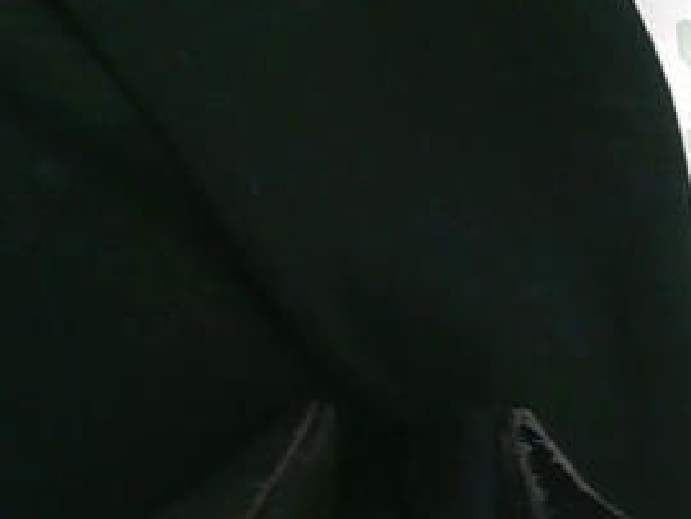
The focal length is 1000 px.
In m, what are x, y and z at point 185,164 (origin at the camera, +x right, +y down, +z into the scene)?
(-0.020, -0.012, 0.132)

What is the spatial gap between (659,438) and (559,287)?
0.04 metres

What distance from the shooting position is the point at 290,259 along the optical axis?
5.47 inches

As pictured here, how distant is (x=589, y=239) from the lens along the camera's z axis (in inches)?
6.20

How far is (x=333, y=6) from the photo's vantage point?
5.41 inches

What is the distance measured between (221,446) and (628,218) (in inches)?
2.84

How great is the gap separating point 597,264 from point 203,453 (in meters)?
0.07

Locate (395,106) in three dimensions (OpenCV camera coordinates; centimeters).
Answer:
(0.7, -2.2, 14.3)

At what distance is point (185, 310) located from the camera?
0.447 ft

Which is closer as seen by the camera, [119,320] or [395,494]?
[119,320]

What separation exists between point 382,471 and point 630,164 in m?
0.06

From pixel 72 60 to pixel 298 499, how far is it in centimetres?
5.9

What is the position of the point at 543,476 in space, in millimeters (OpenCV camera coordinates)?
(22, 24, 109)

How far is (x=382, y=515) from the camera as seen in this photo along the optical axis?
155 millimetres

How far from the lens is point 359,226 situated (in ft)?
0.47

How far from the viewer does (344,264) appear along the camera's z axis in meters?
0.14

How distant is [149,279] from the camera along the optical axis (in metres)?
0.13

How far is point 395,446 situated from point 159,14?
71 mm

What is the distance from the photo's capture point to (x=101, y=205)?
130 mm
